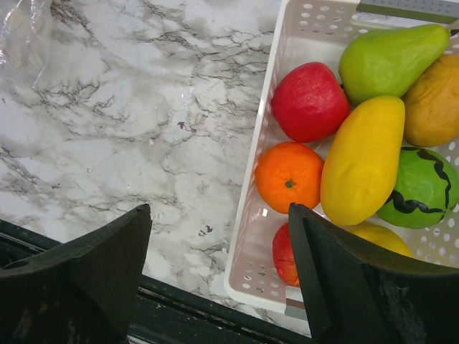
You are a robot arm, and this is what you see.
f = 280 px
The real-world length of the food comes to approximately 0.11m.
